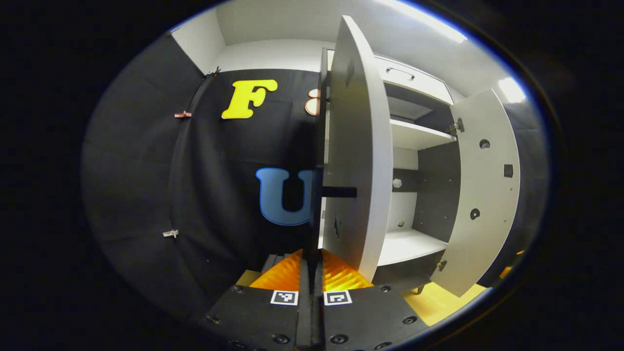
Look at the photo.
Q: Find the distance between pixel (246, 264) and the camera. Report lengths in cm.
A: 61.3
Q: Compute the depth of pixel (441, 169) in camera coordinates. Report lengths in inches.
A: 18.3
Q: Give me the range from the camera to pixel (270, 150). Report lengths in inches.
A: 25.5
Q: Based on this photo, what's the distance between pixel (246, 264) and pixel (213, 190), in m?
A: 0.438
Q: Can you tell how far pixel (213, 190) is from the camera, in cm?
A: 59.3
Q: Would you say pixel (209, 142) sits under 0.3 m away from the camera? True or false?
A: false
